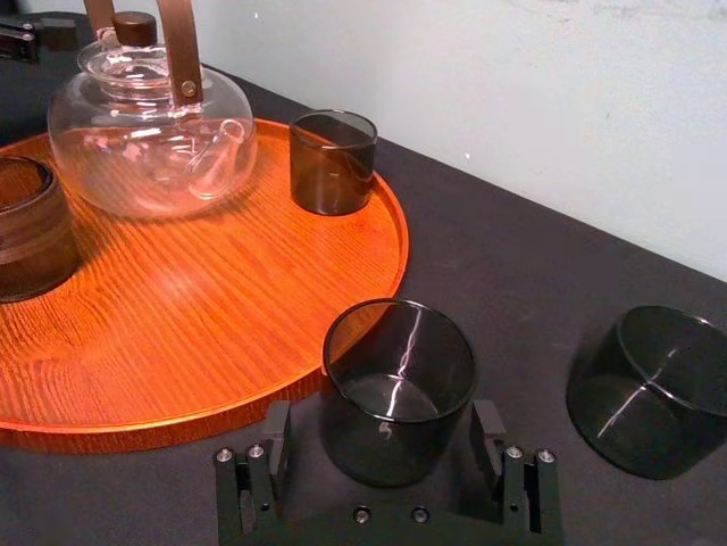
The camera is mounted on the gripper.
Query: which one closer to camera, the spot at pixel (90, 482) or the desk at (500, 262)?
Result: spot at pixel (90, 482)
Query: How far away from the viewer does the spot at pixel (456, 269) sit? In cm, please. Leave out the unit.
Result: 32.5
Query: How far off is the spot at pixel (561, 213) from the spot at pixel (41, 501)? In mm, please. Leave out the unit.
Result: 409
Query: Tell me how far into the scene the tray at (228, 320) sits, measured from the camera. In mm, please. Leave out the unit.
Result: 262
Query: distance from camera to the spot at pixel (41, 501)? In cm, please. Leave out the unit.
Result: 18.3
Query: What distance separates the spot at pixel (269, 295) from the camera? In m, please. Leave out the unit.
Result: 0.280
